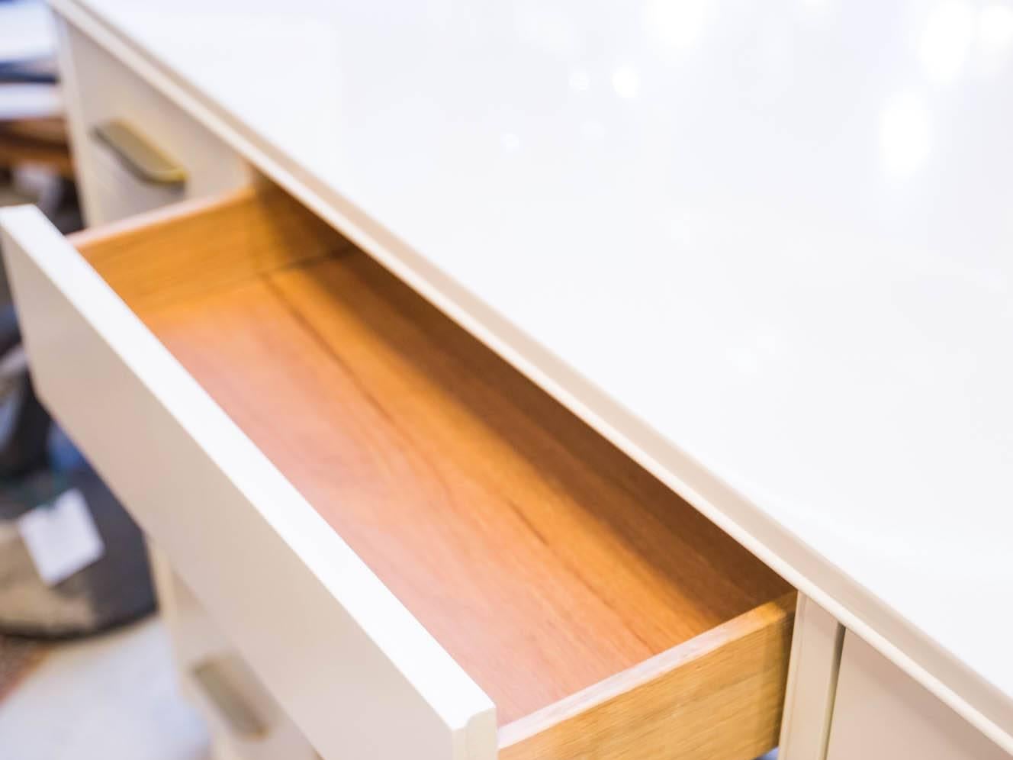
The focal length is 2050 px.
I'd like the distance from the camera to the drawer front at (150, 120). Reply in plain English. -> It's 1.82 m away.
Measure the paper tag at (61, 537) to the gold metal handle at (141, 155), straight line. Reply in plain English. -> ~0.77 m
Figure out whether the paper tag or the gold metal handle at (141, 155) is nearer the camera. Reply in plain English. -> The gold metal handle is closest.
